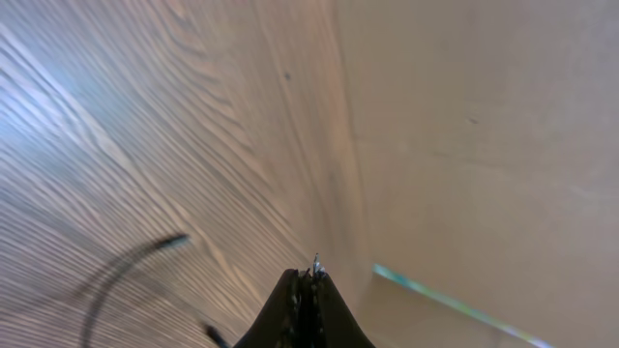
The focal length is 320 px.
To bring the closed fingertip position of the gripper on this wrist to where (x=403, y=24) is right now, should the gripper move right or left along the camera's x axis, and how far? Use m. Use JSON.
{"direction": "right", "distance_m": 0.138}

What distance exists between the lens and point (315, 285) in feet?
0.261

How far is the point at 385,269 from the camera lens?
1189 mm

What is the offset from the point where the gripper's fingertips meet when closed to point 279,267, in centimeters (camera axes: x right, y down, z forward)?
(-5.5, 13.3, 46.8)

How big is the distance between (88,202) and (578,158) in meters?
0.639

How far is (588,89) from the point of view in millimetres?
405

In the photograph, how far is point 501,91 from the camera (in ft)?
1.518

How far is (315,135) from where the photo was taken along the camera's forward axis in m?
0.547

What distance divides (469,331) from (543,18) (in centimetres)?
100.5

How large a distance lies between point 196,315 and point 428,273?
0.825 metres

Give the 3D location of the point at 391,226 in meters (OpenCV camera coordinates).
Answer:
(0.236, 0.153, 0.920)

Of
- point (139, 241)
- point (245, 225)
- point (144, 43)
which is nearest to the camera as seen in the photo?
point (144, 43)

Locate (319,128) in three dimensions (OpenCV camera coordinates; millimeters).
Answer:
(16, -81, 553)

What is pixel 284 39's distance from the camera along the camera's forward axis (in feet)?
1.345

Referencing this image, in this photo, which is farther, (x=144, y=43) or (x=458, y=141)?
(x=458, y=141)

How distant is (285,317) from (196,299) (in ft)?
1.281

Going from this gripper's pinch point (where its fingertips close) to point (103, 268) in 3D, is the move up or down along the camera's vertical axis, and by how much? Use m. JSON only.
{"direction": "down", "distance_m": 0.052}

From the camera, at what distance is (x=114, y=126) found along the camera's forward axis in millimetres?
259

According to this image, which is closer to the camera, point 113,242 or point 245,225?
point 113,242

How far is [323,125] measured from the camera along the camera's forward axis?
1.842 ft

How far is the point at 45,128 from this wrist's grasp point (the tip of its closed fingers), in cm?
23.4

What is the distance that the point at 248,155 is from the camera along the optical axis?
1.347 ft

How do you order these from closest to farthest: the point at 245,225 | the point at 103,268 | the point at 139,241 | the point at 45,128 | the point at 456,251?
the point at 45,128, the point at 103,268, the point at 139,241, the point at 245,225, the point at 456,251

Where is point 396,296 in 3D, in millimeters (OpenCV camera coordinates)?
(317, 452, 1162)

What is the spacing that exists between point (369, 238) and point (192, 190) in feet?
2.548

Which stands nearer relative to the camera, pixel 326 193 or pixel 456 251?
pixel 326 193

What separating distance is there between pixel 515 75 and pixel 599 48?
0.087 metres
